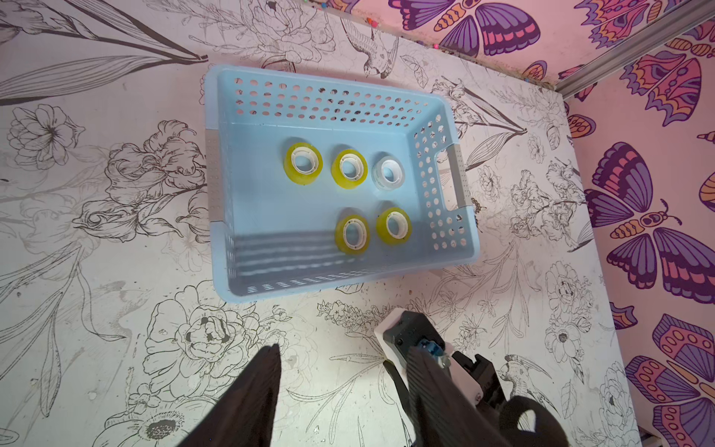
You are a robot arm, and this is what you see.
### Must the jaws be moved left so they line up with the colourless tape roll located at column 388, row 173? Format: JSON
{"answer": false}

### left/right distance from the fingertips to the light blue plastic basket located at column 276, row 255
I need it in centimetres. Format: JSON Count right as positive.
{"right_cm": -8.2}

### Distance the end effector must still advance to draw level with the colourless tape roll located at column 388, row 173? I need it in centimetres. Format: JSON
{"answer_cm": 31.2}

### How much reach is still needed along the approach axis to get level with the yellow roll located at column 304, row 176? I need it in centimetres. Format: JSON
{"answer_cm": 24.2}

